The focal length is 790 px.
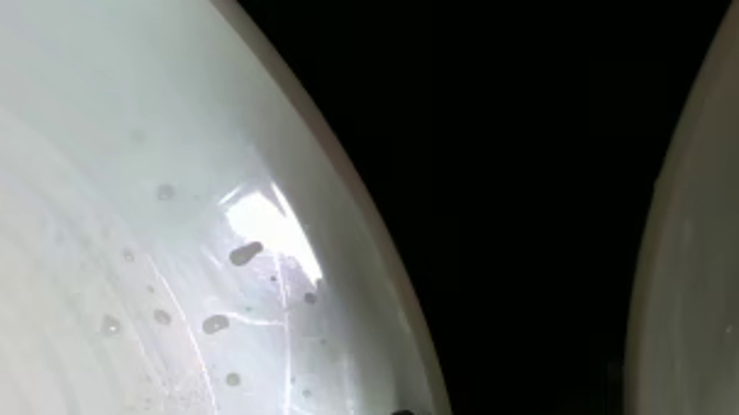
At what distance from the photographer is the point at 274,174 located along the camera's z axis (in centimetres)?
8.9

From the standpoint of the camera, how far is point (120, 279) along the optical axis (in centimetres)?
9.5

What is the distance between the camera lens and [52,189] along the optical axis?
9.3cm

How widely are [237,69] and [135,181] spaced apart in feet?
0.058

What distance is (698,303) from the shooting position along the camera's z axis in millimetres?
84

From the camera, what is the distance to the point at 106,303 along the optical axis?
0.318 feet

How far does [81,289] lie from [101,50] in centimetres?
2.9

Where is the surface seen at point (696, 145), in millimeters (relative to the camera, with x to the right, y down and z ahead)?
(34, -6, 79)

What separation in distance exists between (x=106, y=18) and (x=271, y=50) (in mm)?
18

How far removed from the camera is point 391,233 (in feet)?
0.294

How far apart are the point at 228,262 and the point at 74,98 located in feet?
0.081

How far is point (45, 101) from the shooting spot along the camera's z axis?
89 mm

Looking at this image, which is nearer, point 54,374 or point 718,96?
point 718,96

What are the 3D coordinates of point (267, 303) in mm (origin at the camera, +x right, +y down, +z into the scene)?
(-12, 11, 95)

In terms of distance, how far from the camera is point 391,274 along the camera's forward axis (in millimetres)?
90

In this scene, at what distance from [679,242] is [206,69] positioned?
5.4cm

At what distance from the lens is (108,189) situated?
9.2 cm

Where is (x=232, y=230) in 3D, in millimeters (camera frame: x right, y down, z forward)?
(-15, 3, 92)

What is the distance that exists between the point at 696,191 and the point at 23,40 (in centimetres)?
7.4

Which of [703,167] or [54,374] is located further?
[54,374]
